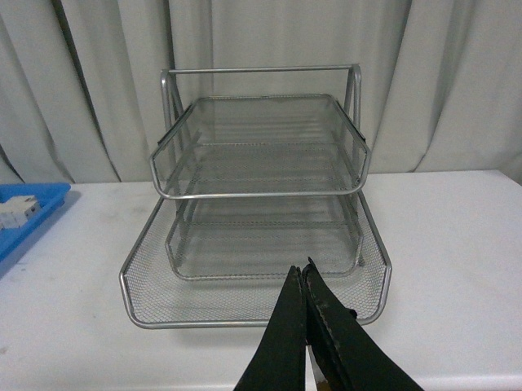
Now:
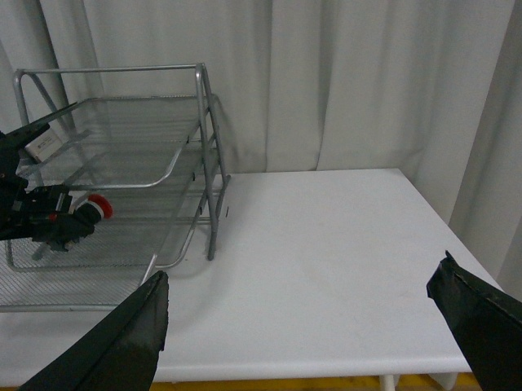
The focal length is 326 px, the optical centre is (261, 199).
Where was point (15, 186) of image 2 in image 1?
moved
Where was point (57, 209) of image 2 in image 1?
moved
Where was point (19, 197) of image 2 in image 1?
moved
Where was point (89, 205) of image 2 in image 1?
moved
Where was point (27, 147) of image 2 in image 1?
moved
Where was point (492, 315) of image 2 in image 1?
on the gripper
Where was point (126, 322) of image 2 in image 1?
on the gripper
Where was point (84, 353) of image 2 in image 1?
on the gripper
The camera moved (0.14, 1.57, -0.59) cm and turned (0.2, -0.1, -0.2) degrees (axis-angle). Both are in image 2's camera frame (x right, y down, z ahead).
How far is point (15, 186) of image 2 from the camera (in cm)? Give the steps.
Same point in image 1: it moved, so can't triangulate
Estimated depth ≈ 30.7 cm
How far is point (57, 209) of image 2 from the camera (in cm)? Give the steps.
Same point in image 1: it moved, so can't triangulate
Estimated depth ≈ 33.1 cm
